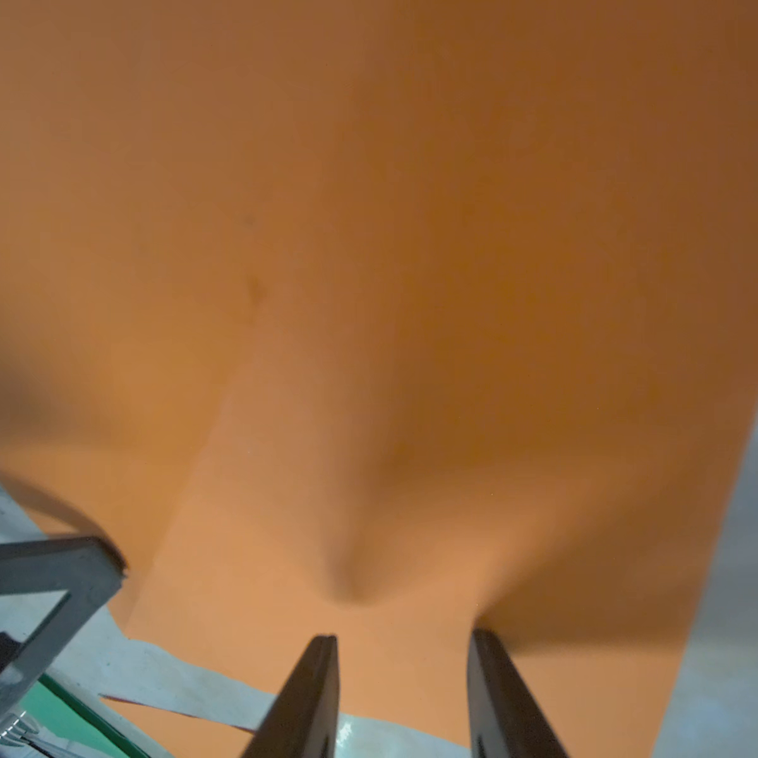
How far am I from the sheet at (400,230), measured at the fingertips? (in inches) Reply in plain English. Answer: The sheet at (400,230) sits 3.2 in from the gripper's fingertips.
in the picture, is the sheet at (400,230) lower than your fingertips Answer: No.
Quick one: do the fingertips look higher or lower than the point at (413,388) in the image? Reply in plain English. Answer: In the image, the fingertips appear lower than the point at (413,388).
